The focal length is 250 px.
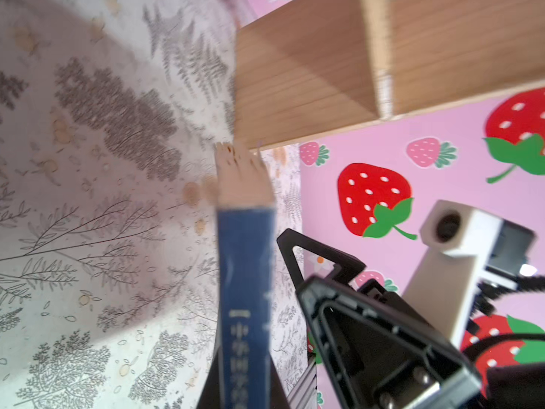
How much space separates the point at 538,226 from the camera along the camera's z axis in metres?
0.540

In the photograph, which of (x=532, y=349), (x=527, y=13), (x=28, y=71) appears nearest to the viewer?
(x=28, y=71)

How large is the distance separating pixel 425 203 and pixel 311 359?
45.5cm

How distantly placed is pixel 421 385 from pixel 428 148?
0.608m

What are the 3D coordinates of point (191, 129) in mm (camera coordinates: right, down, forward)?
(-103, -86, 306)

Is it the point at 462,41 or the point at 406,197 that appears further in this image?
the point at 406,197

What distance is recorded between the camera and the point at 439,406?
12.6 centimetres

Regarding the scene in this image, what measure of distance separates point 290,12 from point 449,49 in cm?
21.5

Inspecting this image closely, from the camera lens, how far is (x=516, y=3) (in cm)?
27.9

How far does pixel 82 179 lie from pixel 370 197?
624mm

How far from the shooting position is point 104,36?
0.211 meters

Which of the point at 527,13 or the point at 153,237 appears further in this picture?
the point at 527,13

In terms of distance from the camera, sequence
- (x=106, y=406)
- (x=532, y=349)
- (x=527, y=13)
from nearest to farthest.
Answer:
(x=106, y=406)
(x=527, y=13)
(x=532, y=349)

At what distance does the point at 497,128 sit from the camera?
1.913 ft

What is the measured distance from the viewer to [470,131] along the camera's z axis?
0.600 metres

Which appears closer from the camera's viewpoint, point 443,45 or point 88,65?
point 88,65

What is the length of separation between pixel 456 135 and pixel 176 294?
0.656 metres

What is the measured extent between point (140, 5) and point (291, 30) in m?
0.211

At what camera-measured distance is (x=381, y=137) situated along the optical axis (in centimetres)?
67.4

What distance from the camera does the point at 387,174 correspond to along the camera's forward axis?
0.657 meters

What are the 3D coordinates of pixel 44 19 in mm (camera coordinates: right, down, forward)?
(-168, -127, 170)

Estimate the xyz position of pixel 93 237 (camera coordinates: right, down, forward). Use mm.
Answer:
(-146, 25, 187)

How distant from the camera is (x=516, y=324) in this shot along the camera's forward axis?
1.748 ft
